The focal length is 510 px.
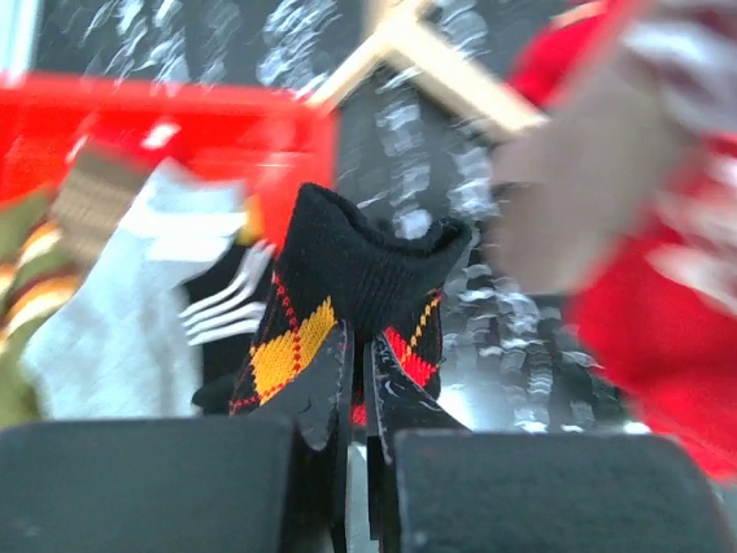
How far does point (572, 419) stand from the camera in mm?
412

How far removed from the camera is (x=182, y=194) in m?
0.40

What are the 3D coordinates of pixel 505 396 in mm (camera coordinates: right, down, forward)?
(112, 98, 413)

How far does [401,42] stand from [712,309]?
0.32m

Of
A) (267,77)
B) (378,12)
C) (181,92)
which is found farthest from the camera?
(267,77)

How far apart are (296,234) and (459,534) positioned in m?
0.12

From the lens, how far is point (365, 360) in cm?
11.9

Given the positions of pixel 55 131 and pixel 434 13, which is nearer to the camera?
pixel 55 131

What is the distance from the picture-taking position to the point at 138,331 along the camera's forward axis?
373mm

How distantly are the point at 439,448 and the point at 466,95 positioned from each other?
1.413 feet

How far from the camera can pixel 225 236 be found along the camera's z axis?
16.06 inches

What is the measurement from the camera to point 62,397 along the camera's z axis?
337 mm

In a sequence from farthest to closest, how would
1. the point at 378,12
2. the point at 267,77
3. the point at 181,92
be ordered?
1. the point at 267,77
2. the point at 378,12
3. the point at 181,92

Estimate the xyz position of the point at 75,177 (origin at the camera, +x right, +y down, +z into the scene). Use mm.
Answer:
(-230, -78, 395)

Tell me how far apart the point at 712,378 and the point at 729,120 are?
0.13 metres

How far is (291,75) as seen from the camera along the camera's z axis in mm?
457

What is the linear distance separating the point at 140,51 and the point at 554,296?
1.402 ft

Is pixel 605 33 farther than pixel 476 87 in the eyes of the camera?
No

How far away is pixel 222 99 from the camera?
36.7 centimetres

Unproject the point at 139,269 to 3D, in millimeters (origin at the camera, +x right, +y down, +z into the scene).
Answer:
(-174, -5, 384)

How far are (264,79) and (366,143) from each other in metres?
0.11

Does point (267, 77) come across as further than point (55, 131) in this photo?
Yes

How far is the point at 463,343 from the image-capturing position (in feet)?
1.38
